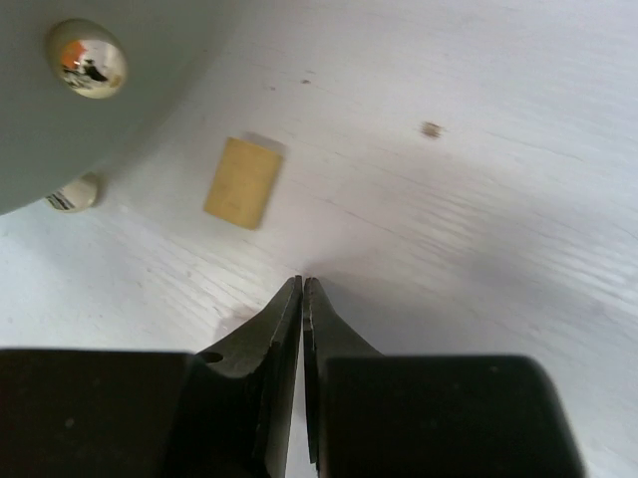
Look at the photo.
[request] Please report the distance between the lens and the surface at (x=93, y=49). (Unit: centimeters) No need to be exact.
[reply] From the viewpoint of this photo, the surface at (x=93, y=49) is 12 cm away.
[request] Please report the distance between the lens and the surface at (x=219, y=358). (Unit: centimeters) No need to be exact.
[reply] From the viewpoint of this photo, the surface at (x=219, y=358) is 7 cm away.
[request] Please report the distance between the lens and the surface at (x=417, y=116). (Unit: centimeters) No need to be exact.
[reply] From the viewpoint of this photo, the surface at (x=417, y=116) is 14 cm away.
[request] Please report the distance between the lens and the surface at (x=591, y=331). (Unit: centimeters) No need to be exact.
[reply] From the viewpoint of this photo, the surface at (x=591, y=331) is 11 cm away.
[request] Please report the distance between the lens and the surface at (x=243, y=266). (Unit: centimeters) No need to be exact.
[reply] From the viewpoint of this photo, the surface at (x=243, y=266) is 16 cm away.
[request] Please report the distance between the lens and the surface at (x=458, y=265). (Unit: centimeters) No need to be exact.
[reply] From the viewpoint of this photo, the surface at (x=458, y=265) is 13 cm away.
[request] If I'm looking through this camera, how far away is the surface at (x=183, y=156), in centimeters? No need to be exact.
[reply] The estimated depth of the surface at (x=183, y=156) from the camera is 18 cm.
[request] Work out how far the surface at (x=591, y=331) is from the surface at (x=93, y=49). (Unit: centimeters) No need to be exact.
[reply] The Euclidean distance from the surface at (x=591, y=331) to the surface at (x=93, y=49) measures 17 cm.
